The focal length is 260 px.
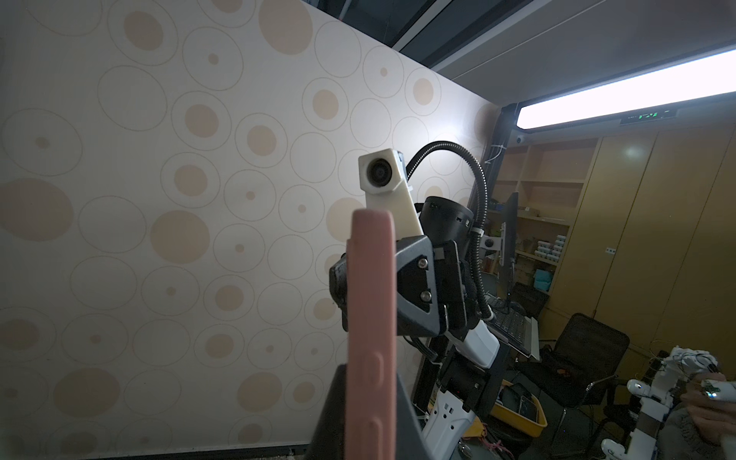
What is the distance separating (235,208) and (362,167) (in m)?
0.437

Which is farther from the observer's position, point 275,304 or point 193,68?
point 275,304

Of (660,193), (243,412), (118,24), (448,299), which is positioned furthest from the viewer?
(660,193)

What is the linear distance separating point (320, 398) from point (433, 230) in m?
0.636

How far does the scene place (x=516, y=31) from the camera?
192.1 centimetres

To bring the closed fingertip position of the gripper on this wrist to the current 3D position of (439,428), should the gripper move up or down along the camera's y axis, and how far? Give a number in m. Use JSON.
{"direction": "down", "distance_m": 0.275}

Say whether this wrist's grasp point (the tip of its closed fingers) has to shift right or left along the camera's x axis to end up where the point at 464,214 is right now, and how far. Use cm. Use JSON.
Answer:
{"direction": "right", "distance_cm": 10.6}

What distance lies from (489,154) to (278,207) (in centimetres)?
58.2

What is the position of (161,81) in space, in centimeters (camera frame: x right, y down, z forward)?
(-37.8, -25.8, 47.9)

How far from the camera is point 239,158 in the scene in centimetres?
54.2

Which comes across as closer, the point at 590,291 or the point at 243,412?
the point at 243,412

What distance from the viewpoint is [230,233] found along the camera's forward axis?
0.562 meters

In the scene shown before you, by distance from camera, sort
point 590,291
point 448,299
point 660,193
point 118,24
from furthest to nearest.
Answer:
point 590,291 → point 660,193 → point 118,24 → point 448,299

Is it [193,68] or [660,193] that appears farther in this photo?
[660,193]

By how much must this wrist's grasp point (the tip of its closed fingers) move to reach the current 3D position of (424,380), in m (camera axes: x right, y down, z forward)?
(0.181, 0.382, 0.693)

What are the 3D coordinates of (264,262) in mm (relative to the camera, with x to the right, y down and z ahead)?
(-232, 72, 596)

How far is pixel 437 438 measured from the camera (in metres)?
0.444

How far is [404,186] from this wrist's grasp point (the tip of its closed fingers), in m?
0.151

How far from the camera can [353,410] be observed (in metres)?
0.056

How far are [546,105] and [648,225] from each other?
117.00 inches

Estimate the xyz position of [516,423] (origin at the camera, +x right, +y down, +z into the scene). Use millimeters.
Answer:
(634, 756, 1071)

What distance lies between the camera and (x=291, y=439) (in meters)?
0.699

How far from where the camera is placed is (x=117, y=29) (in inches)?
17.62

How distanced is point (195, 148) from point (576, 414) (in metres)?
3.321

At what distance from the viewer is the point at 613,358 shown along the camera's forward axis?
2.037m

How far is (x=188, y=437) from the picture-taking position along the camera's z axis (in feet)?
1.996

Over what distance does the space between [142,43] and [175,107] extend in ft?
0.347
